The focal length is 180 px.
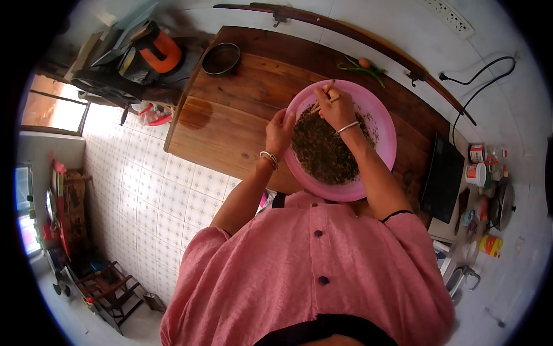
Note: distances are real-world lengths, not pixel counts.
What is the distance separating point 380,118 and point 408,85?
1.131ft

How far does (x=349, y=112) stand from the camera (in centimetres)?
33.1

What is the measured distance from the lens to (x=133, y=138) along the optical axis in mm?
1255

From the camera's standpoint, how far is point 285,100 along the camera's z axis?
0.563 m

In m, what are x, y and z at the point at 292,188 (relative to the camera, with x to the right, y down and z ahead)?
(0.011, 0.036, 0.584)

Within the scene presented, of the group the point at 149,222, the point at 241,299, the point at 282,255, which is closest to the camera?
the point at 241,299

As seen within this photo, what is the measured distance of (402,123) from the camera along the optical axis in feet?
1.924

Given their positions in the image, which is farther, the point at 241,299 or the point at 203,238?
the point at 203,238

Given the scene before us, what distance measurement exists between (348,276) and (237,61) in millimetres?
701

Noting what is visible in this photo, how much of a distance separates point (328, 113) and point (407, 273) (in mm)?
312

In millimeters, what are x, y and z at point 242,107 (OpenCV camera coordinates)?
(-157, -236, 557)

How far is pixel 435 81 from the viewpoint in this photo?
44.3 centimetres

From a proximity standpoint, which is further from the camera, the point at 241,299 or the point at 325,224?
the point at 325,224

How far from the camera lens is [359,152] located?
327 mm

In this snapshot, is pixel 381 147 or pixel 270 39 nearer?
pixel 381 147

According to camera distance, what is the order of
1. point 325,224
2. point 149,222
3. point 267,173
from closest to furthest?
point 325,224 < point 267,173 < point 149,222

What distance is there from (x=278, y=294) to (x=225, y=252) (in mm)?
114

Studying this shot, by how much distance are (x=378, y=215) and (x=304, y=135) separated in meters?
0.315

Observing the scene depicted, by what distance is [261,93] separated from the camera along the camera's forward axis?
556 mm

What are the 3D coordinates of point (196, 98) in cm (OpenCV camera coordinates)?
(-34.4, -29.3, 54.7)

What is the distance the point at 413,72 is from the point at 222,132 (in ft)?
2.459

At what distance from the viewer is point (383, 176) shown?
1.015 ft

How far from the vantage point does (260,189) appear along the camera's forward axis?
391mm
